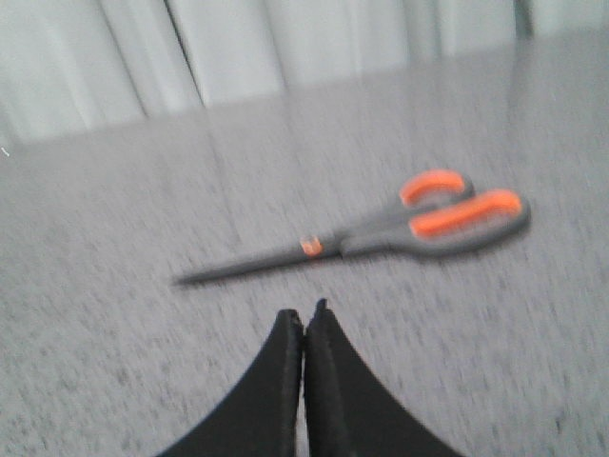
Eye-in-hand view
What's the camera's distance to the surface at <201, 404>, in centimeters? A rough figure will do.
Approximately 19 centimeters
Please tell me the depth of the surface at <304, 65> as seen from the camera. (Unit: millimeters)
Approximately 578 millimeters
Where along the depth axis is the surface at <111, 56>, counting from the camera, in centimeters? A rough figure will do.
Approximately 53 centimeters
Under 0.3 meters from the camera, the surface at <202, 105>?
No
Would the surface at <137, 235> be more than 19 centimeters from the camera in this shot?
Yes
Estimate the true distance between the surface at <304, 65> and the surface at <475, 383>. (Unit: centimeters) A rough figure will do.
Approximately 47 centimeters
